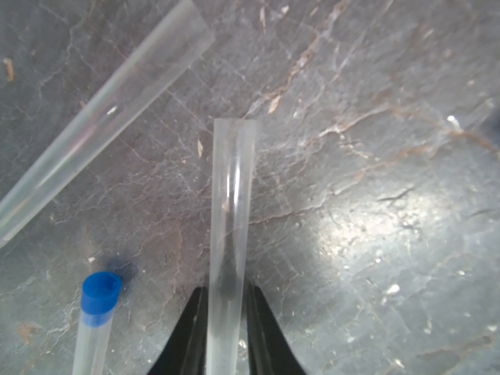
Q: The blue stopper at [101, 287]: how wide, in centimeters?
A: 1.6 centimetres
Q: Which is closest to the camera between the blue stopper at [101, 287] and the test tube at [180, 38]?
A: the test tube
